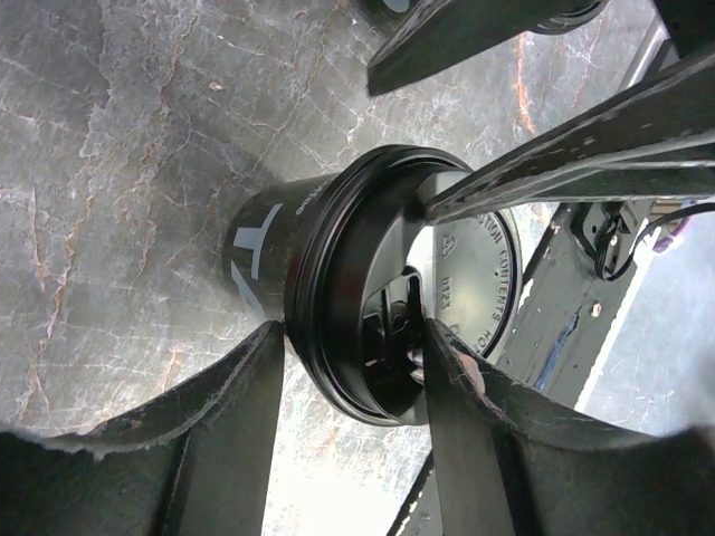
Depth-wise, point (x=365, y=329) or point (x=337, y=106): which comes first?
Point (x=365, y=329).
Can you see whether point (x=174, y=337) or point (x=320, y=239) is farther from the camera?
Point (x=174, y=337).
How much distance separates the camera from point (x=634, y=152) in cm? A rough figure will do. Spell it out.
Nine centimetres.
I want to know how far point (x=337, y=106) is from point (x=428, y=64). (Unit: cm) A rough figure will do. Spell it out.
Twelve centimetres.
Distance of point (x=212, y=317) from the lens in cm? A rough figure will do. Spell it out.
Twenty-one centimetres.
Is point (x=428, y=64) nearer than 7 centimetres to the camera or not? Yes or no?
No.
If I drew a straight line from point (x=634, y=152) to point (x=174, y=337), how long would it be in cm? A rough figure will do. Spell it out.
Eighteen centimetres.
